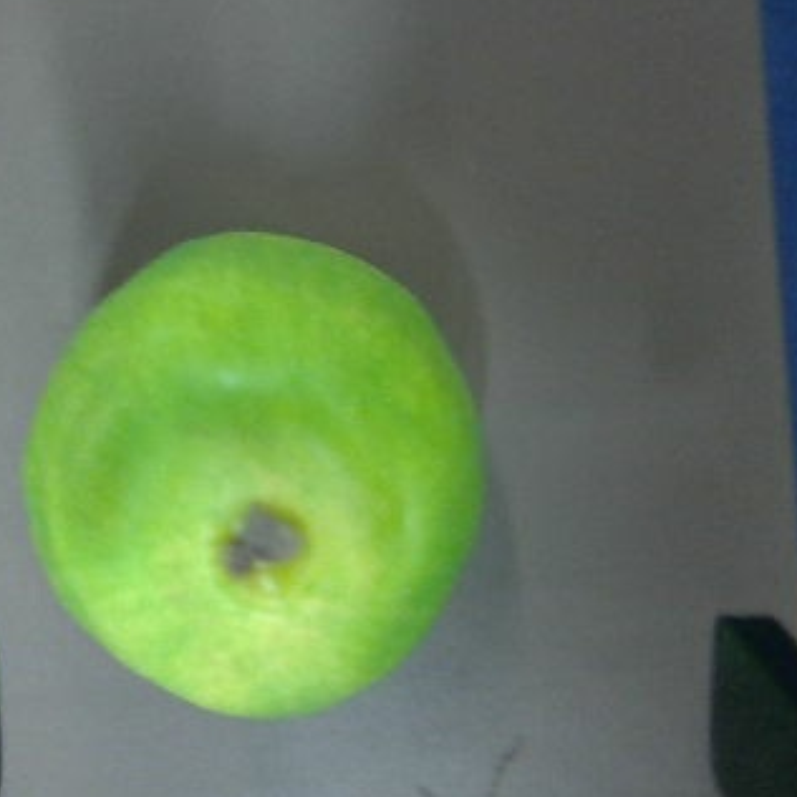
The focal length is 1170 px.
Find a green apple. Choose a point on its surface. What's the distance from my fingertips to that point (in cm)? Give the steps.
Where the fingertips would meet: at (347, 646), depth ≈ 16.0 cm
Green apple: at (258, 472), depth ≈ 16.8 cm
Ahead = object depth - fingertip depth = 16.8 - 16.0 = 0.8 cm
Right of the fingertips ≈ -1.2 cm
Down from the fingertips ≈ -2.2 cm
Total distance = sqrt(ahead^2 + right^2 + down^2) = sqrt(0.8^2 + (-1.2)^2 + (-2.2)^2) = 2.6 cm
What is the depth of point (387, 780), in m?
0.250
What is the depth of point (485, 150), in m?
0.225
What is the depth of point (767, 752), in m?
0.128
